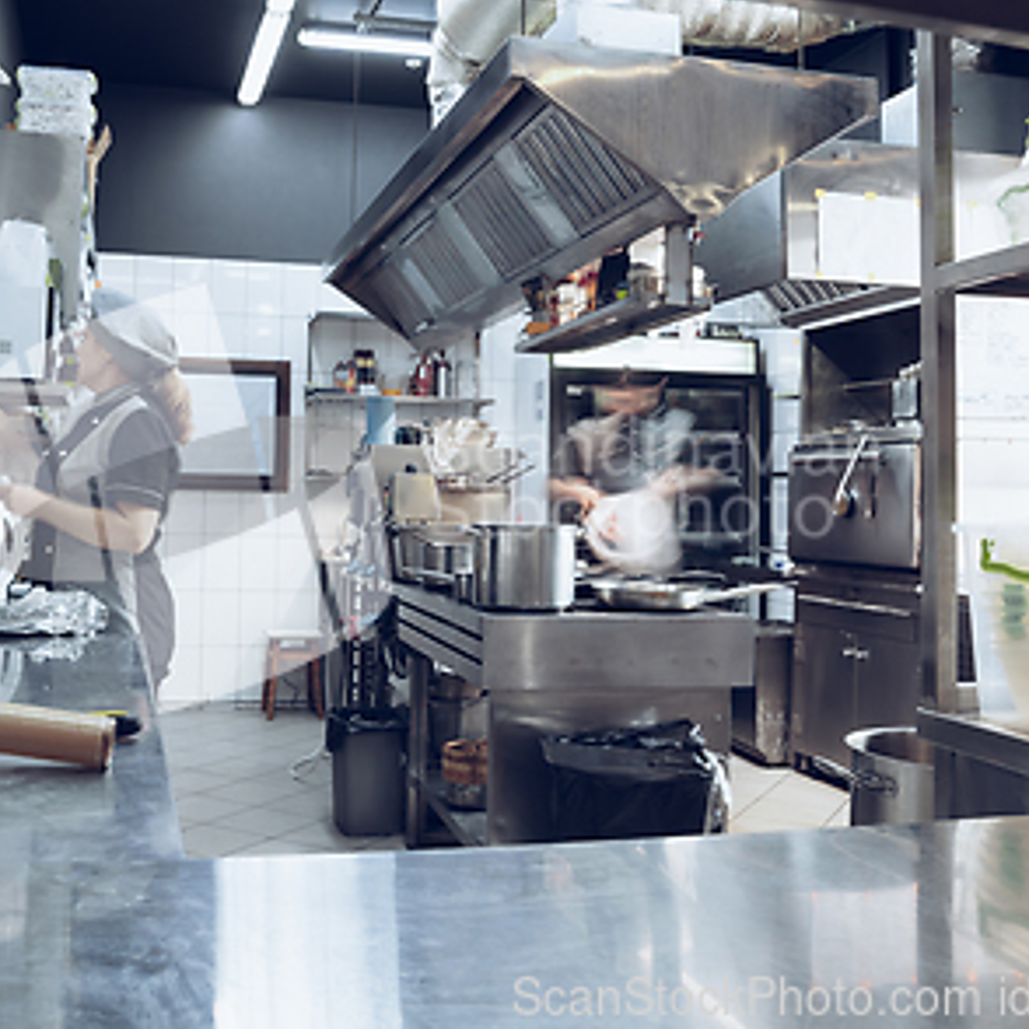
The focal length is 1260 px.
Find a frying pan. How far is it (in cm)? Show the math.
Position in the image: (670, 593)
Edges: (596, 596), (789, 586)
Size in the image = √((789 - 596)² + (596 - 586)²) = 193 px
Actual size ≈ 47.0 cm
Distance = focal length × actual size / size in the image = 1260 × 47.0 / 193 = 306.8 cm
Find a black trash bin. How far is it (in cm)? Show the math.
Position in the image: (635, 782)
Edges: (551, 782), (726, 782)
Size in the image = 726 - 551 = 175 px
Actual size ≈ 38.5 cm
Distance = focal length × actual size / size in the image = 1260 × 38.5 / 175 = 277.2 cm
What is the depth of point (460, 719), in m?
3.75
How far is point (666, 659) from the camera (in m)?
3.01
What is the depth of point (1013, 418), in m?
4.41
